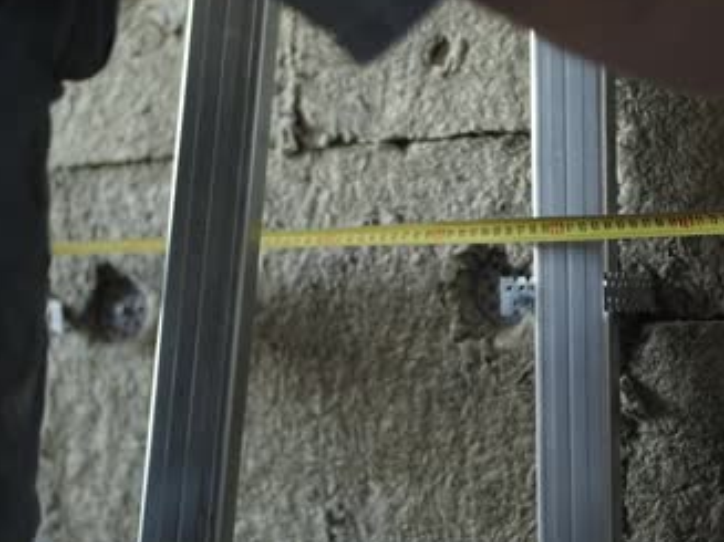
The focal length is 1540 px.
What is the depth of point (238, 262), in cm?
131.1
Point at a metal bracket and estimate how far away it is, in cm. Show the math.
Location: (614, 295)
Edges: (499, 297), (656, 293)
Span in pixels = sqrt((656 - 499)**2 + (297 - 293)**2) = 157 px
True span ~ 12.8 cm
Distance = focal length * true span / span in pixels = 1540 * 12.8 / 157 = 125.6 cm
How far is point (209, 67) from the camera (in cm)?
130.7
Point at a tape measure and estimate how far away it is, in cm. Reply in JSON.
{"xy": [512, 228], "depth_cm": 124.5}
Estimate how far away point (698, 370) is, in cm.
130.6
